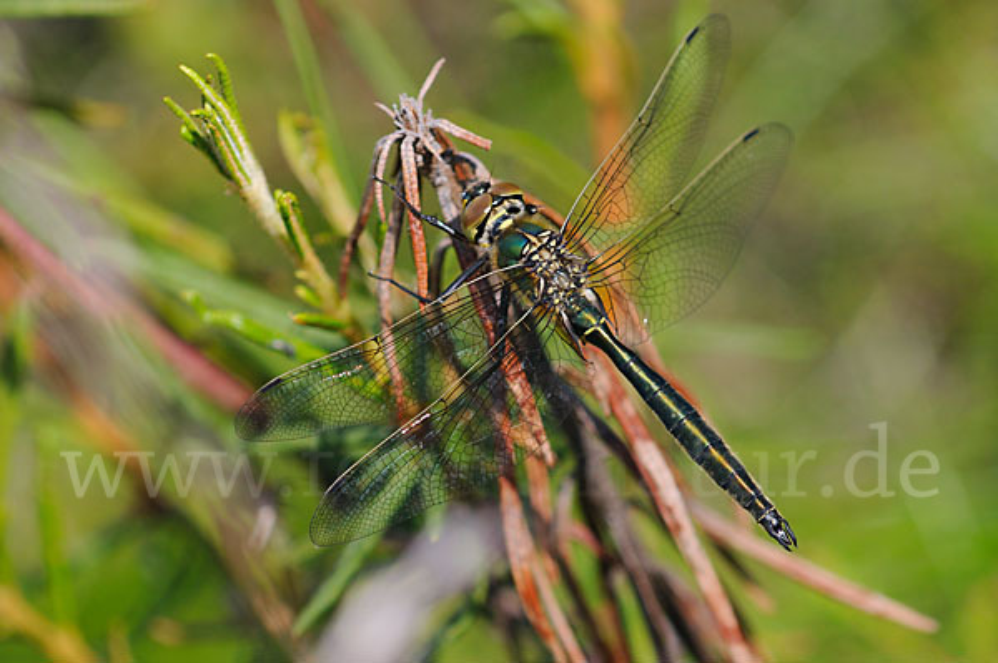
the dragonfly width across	2.8 in
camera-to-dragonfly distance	5.7 in
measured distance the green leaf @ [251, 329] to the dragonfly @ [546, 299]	1.7 in
